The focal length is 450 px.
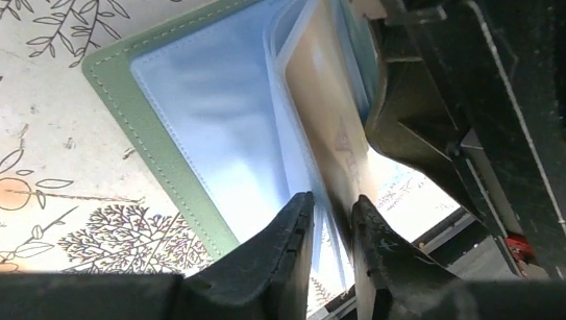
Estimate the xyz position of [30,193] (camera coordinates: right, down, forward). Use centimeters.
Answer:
(-8.5, 1.1, 16.2)

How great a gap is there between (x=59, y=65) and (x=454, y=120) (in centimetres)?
11.8

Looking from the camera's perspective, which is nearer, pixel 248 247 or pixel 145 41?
pixel 248 247

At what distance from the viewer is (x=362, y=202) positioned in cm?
13.2

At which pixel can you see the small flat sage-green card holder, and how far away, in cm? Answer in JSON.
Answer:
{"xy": [118, 95], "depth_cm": 15.3}

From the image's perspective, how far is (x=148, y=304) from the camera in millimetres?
35

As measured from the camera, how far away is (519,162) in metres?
0.072

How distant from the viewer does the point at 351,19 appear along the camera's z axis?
157 millimetres

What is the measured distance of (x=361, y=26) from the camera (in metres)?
0.159

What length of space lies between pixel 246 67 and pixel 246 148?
0.032 meters

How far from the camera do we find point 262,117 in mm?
169

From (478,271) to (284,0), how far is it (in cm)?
19.7

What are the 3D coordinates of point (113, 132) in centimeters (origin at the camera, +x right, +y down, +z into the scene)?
(-5.7, -0.9, 15.9)

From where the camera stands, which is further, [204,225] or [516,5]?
[204,225]

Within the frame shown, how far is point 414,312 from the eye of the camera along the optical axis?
0.136 feet

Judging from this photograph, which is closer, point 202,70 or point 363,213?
point 363,213

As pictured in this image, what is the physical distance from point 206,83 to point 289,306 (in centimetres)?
9.7

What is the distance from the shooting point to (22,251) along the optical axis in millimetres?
172
